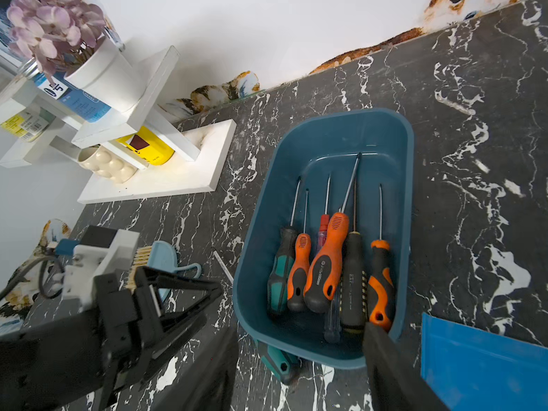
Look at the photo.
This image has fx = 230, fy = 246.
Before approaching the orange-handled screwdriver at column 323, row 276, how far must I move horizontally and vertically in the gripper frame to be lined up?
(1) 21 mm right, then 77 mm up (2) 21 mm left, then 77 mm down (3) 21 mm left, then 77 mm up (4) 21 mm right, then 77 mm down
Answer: (4)
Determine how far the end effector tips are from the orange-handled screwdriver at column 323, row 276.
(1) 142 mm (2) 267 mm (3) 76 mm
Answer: (1)
